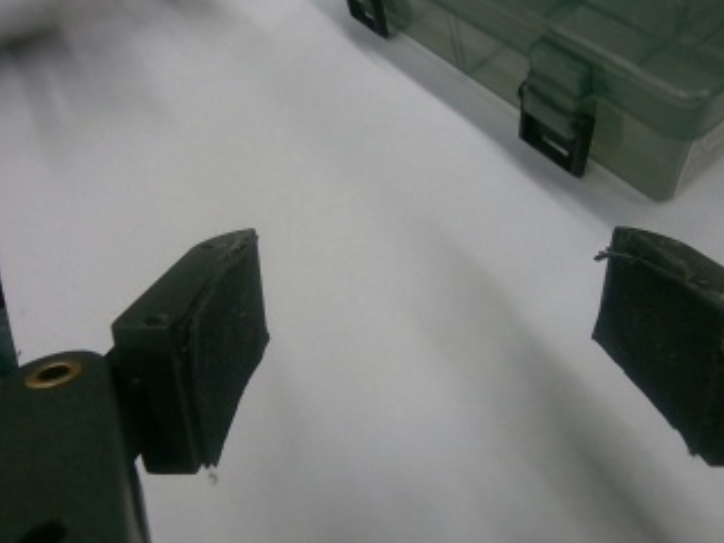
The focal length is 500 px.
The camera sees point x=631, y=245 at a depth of 9 centimeters.
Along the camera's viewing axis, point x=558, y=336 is 14 centimeters out.
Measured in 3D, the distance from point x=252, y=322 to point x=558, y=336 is 9 centimeters.
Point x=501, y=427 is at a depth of 13 centimeters.
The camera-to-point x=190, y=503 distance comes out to 15 centimeters.
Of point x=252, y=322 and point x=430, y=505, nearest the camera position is point x=252, y=322.
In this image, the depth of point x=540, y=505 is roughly 12 centimeters.
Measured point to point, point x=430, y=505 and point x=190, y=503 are 7 centimeters apart.
